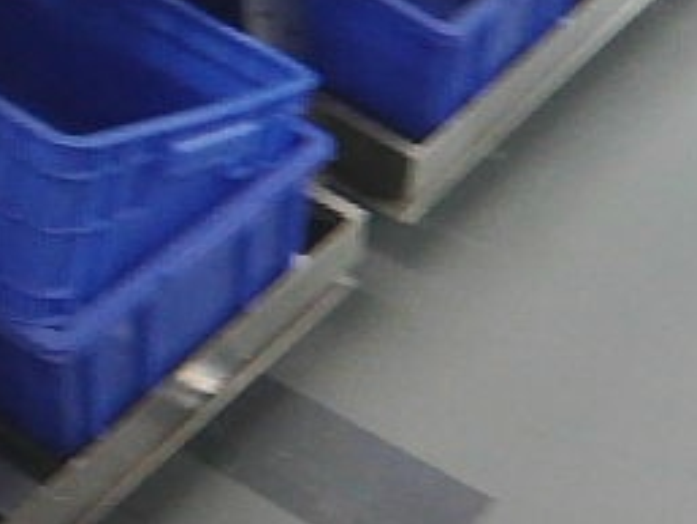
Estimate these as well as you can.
Need to know the nearer one: pixel <112, 156> or pixel <519, 286>. Answer: pixel <112, 156>
Need to know the nearer one: pixel <557, 405> or pixel <237, 289>. Answer: pixel <237, 289>
Need to know the nearer one: pixel <172, 42> or pixel <288, 517>. Answer: pixel <172, 42>
